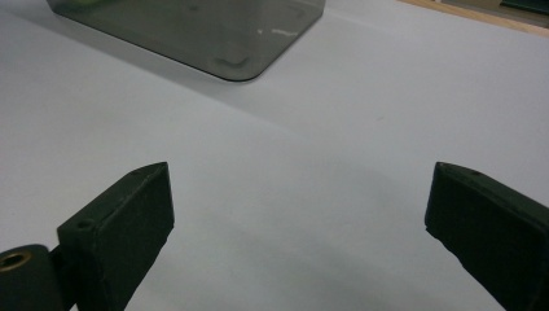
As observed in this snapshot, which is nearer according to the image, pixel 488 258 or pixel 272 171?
pixel 488 258

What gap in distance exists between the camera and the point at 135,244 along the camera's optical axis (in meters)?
0.068

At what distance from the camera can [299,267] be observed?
0.127 meters

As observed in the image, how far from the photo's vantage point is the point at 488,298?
12.4cm

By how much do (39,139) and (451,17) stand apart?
39.3 centimetres

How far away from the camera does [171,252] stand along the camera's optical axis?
5.02 inches

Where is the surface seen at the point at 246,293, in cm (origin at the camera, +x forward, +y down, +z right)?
(11.9, 5.8, -1.2)

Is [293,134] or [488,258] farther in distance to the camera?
[293,134]

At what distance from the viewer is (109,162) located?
0.515 ft

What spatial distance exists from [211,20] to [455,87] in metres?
0.195

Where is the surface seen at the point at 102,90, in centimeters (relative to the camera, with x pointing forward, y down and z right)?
(19.6, -4.6, -12.0)

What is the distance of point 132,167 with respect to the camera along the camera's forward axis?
15.6cm

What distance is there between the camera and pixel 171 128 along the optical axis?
0.579 feet

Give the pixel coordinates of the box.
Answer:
[194,26]

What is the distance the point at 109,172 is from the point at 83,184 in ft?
0.043

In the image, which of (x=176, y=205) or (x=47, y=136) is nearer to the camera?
(x=176, y=205)

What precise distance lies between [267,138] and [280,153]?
0.048 feet

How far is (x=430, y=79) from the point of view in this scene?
0.756 feet
